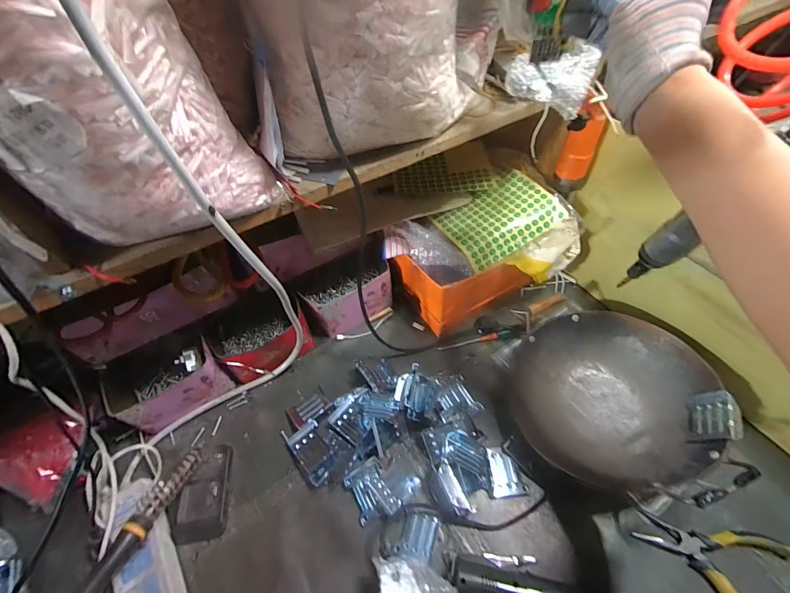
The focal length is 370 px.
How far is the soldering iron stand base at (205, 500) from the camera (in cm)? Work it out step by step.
Endpoints: (215, 445), (205, 541)
Real span ≈ 12.6 cm
Span in the image = √((215 - 205)² + (541 - 445)²) = 97 px
Depth = focal length · real span / span in the image = 370 · 12.6 / 97 = 48.1 cm
